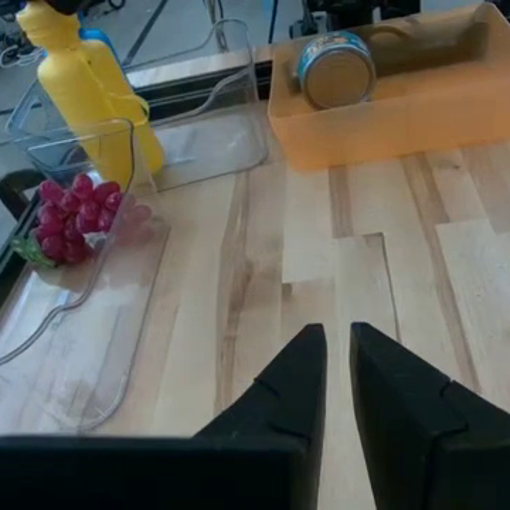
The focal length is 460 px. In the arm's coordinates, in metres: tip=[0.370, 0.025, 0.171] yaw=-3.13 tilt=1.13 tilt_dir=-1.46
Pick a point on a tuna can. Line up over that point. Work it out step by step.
Tuna can: pixel (337, 75)
Going straight down, the gripper lands: below the picture
Error right in the picture ≈ 0.007 m
Error up in the picture ≈ 0.427 m
Picture right, in the arm's axes = (cos(yaw), sin(yaw)) = (cos(-3.13), sin(-3.13)) = (-1.000, -0.012)
Picture up, in the arm's axes = (-sin(yaw), cos(yaw)) = (0.012, -1.000)
Move = error right × picture right + error up × picture up = 0.007 × (-1.000, -0.012) + 0.427 × (0.012, -1.000) = (-0.002, -0.427) m
Target = tip + move = (0.370, 0.025) + (-0.002, -0.427) = (0.368, -0.402) m
Distance to move = √((-0.002)² + (-0.427)²) = 0.427 m
Already lined up (within 0.02 m)? 0.427 ≥ 0.02, so no
